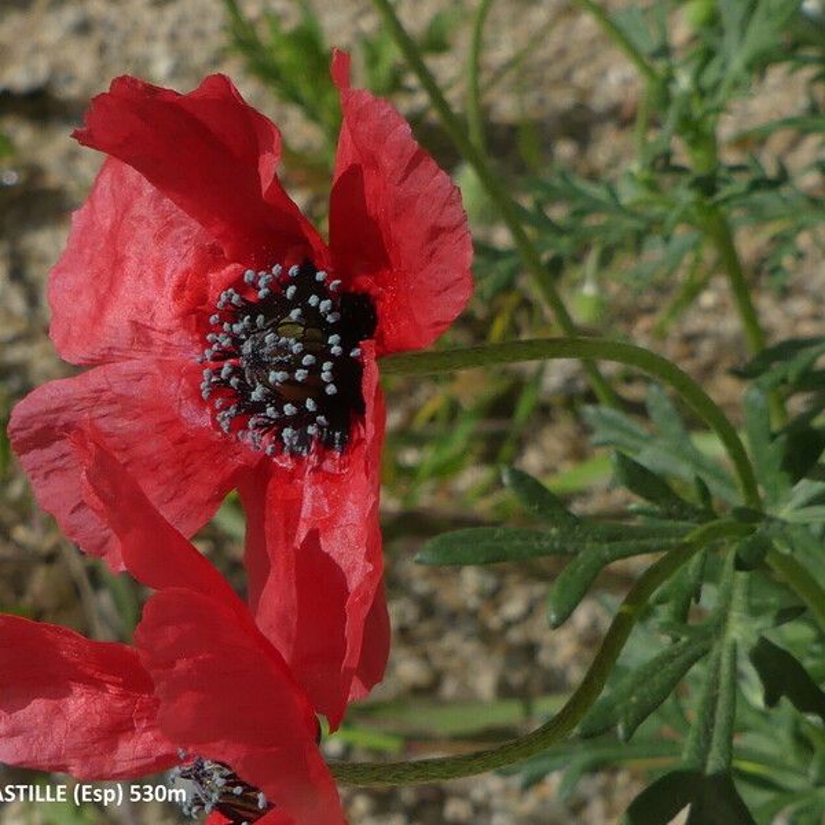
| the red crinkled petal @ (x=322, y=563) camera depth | 0.15 m. |
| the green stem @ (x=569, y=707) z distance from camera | 0.14 m. |
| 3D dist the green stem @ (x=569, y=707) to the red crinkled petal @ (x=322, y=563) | 0.02 m. |
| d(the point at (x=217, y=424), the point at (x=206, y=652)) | 0.03 m. |
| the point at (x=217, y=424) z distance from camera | 0.16 m. |
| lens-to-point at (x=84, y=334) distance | 0.17 m. |
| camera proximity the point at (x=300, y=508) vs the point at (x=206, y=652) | The point at (x=206, y=652). |
